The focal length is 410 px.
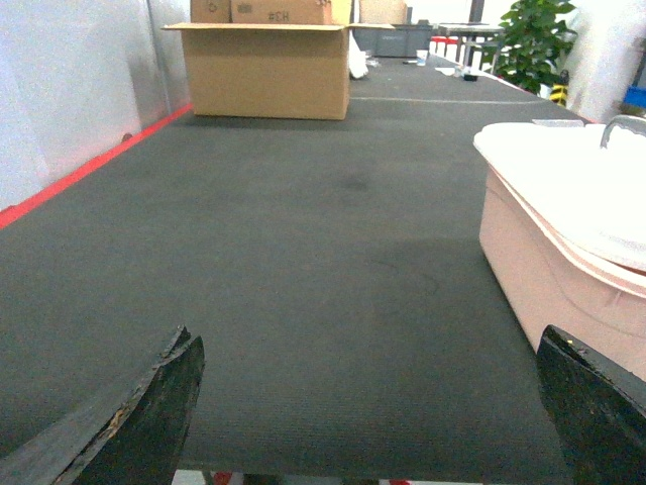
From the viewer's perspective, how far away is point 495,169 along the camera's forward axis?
429 mm

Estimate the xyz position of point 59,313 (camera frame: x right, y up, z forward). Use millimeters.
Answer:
(-300, -67, 445)

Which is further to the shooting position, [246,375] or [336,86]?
[336,86]

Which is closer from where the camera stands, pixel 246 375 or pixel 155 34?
pixel 246 375

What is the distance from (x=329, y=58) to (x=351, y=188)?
54.7cm

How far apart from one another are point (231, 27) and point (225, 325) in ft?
2.975

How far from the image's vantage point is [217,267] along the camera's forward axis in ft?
1.718

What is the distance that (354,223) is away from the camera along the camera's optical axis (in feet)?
2.078

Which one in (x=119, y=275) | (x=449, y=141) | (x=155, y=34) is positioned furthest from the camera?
(x=155, y=34)

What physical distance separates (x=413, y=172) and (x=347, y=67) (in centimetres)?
53.5

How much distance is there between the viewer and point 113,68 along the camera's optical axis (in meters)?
0.975

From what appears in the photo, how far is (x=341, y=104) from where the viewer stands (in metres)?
1.181

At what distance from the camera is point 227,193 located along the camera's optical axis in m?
0.736

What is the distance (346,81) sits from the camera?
1189mm

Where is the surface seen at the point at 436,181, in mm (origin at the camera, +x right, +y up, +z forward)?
(205, 140, 796)

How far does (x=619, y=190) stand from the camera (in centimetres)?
32.9

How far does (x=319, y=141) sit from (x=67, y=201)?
56.2 cm

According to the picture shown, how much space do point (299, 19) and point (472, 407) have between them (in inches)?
42.93

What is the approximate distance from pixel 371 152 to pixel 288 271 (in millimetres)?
522

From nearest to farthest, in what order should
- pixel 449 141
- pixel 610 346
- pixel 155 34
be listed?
pixel 610 346 → pixel 449 141 → pixel 155 34

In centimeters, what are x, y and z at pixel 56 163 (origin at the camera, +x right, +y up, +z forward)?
(-54.3, 17.7, 79.6)

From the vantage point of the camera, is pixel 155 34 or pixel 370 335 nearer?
pixel 370 335

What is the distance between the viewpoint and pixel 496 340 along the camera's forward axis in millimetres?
412
